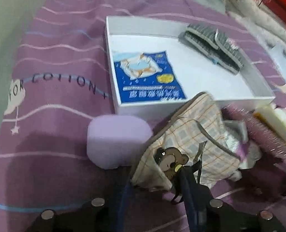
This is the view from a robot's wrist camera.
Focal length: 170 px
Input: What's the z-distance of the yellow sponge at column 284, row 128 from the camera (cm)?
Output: 17.4
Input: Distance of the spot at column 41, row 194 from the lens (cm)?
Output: 10.9
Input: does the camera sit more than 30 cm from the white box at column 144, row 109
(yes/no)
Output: No
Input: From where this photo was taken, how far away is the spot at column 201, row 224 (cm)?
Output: 6.4
